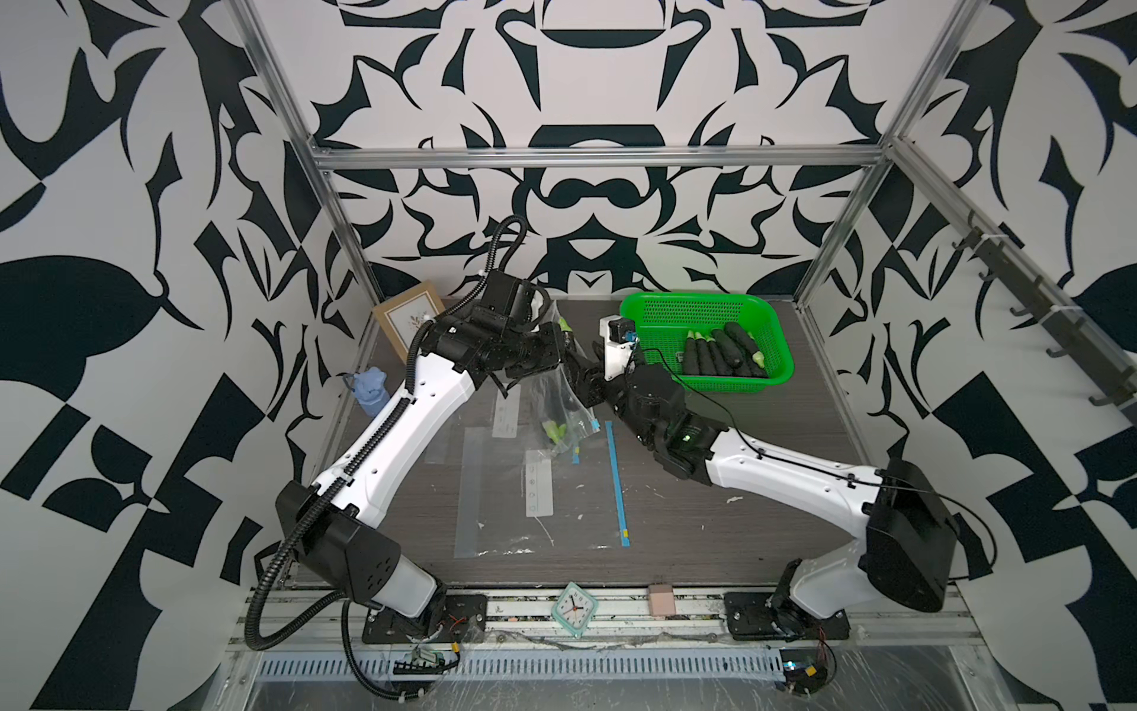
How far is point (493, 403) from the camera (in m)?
1.021
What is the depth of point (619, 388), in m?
0.658
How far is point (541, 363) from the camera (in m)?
0.669
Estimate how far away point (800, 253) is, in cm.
116.5
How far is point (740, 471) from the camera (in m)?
0.536
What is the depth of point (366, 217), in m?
1.066
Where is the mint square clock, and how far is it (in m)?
(574, 609), 0.747 m
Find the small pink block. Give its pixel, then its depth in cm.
(661, 602), 76.0 cm
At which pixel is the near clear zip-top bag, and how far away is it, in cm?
(519, 490), 89.7 cm
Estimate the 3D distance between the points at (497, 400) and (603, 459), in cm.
28.0
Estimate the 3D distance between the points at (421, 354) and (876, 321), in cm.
96.6
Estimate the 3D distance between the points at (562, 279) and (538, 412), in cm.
46.5
